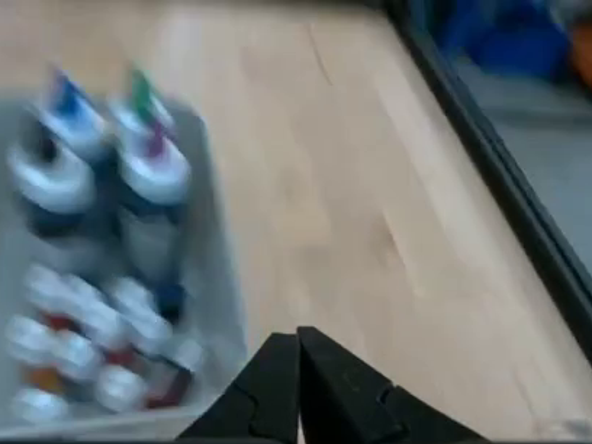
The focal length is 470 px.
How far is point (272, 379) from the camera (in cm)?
7.7
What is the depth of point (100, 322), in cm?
23.4
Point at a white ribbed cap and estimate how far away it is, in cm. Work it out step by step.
Pixel: (79, 357)
Endpoints: (53, 346), (97, 368)
Span in pixels = √((97 − 53)² + (368 − 346)²) = 49 px
Physical span ≈ 2.4 cm
Distance = focal length × physical span / span in pixels = 470 × 2.4 / 49 = 23.0 cm
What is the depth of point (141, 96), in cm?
24.2
